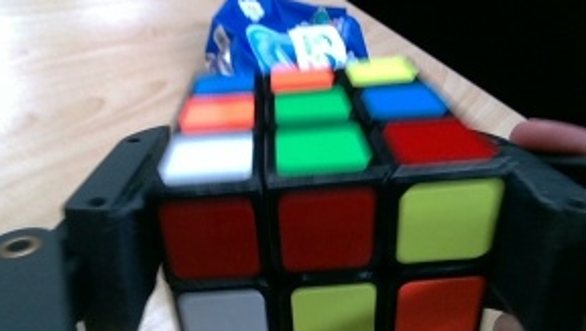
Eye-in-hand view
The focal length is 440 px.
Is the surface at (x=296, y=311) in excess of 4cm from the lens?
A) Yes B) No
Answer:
A
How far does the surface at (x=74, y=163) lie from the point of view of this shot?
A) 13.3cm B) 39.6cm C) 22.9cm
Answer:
C
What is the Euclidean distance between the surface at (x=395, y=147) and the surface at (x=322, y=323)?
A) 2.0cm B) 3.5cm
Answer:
B
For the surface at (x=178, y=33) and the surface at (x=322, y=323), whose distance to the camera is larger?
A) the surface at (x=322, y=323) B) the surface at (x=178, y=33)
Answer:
B
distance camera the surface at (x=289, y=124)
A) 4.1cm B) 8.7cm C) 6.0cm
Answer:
B
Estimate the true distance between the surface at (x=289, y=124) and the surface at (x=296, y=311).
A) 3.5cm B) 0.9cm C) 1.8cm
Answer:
A
